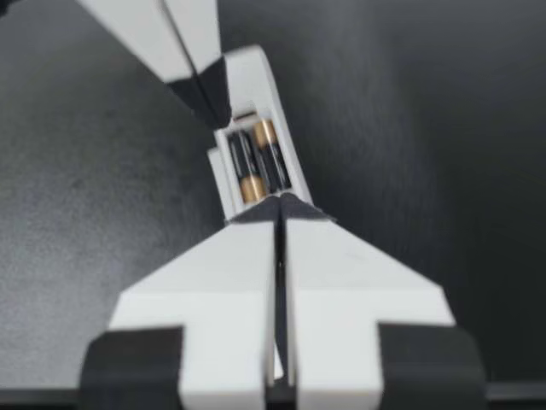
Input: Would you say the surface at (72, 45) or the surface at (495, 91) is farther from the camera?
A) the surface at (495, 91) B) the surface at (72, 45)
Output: B) the surface at (72, 45)
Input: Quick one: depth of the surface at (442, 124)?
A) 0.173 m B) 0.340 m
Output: B) 0.340 m
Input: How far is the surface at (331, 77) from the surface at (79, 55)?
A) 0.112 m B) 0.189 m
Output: B) 0.189 m
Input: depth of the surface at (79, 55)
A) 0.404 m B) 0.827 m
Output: A) 0.404 m
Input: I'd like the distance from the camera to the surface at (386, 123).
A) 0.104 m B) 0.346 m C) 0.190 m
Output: B) 0.346 m
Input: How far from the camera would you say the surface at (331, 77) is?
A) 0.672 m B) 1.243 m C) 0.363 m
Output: C) 0.363 m
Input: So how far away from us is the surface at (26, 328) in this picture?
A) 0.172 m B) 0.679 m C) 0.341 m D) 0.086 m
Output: C) 0.341 m
